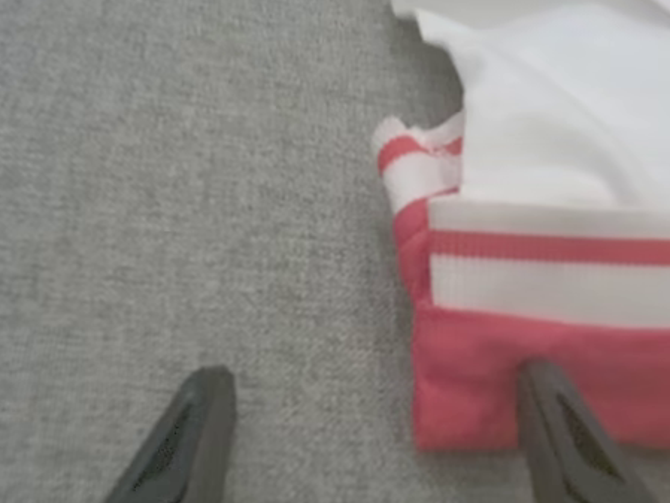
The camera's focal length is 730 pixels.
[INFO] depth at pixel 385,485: 10 cm
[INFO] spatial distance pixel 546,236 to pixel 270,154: 5 cm
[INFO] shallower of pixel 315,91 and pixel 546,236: Pixel 546,236
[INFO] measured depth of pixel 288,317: 11 cm
